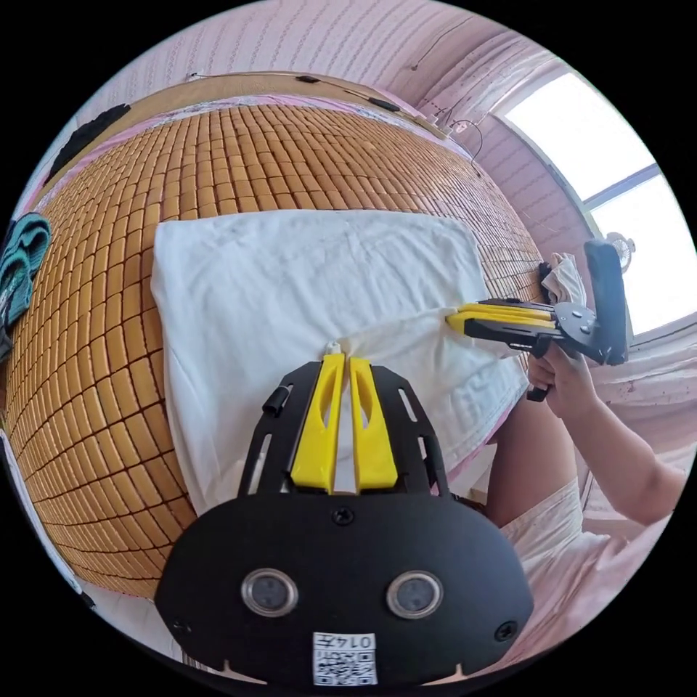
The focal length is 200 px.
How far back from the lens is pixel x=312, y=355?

167 millimetres

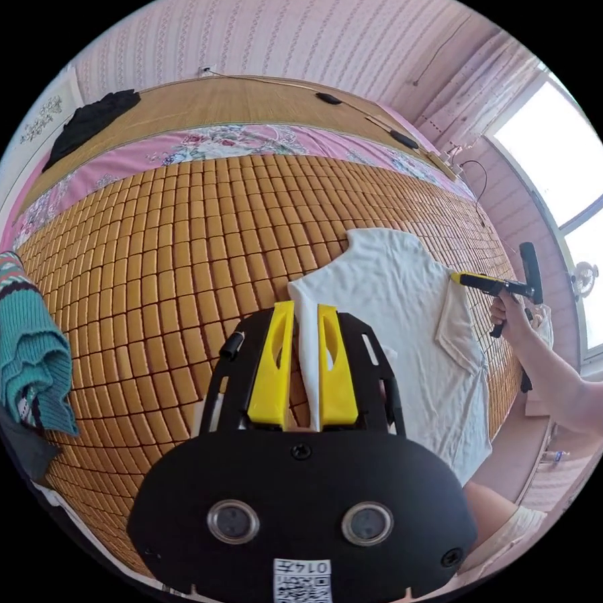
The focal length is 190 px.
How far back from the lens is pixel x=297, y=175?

297 millimetres

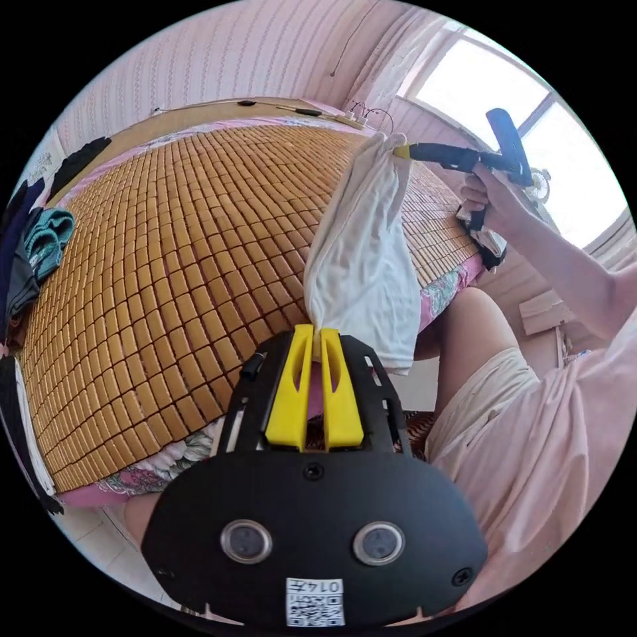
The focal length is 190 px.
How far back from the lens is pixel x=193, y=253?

210 millimetres

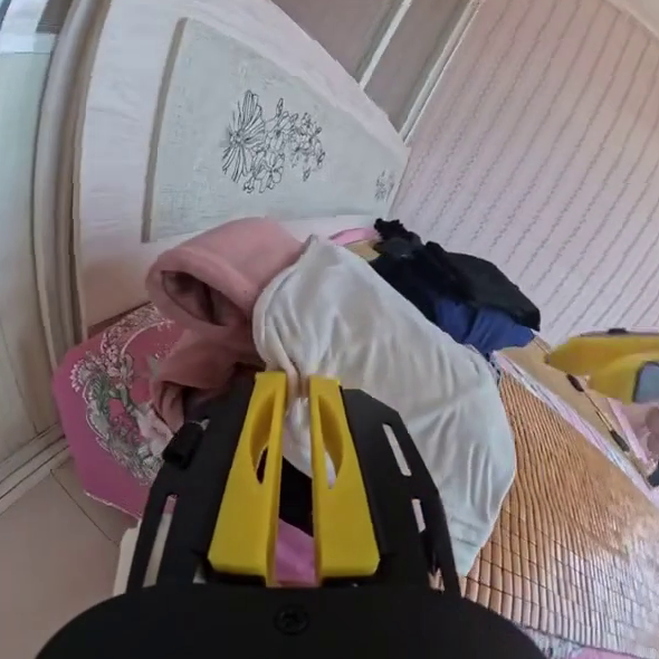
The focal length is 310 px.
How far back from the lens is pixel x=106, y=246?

385 millimetres

